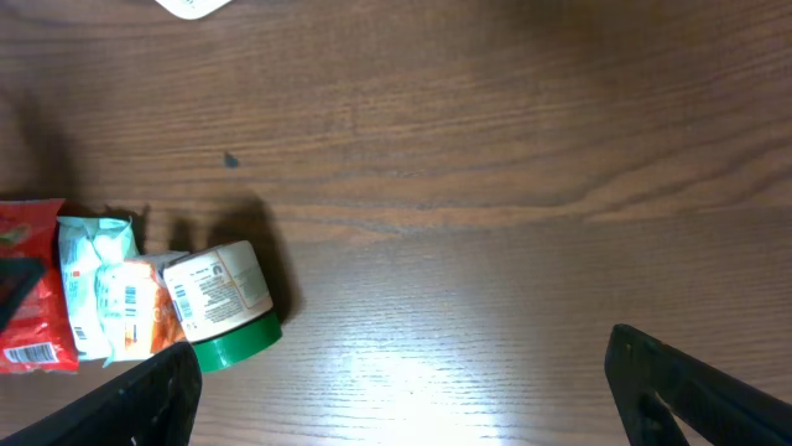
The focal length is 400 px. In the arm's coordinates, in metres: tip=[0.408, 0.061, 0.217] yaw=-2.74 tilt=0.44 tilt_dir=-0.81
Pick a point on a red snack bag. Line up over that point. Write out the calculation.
Red snack bag: at (37, 341)
Spot straight below the gripper: (440, 262)
Gap right in the image ≈ -0.349 m
Gap up in the image ≈ -0.077 m
Image right, in the arm's axes = (cos(yaw), sin(yaw)) = (cos(-2.74), sin(-2.74)) = (-0.920, -0.391)
Image up, in the arm's axes = (-sin(yaw), cos(yaw)) = (0.391, -0.920)
Move = gap right × image right + gap up × image up = -0.349 × (-0.920, -0.391) + (-0.077) × (0.391, -0.920) = (0.291, 0.207) m
Target = tip + move = (0.408, 0.061) + (0.291, 0.207) = (0.699, 0.268) m
Distance to move = √(0.291² + 0.207²) = 0.357 m
Lined up before the move (within 0.02 m)? 0.357 ≥ 0.02, so no
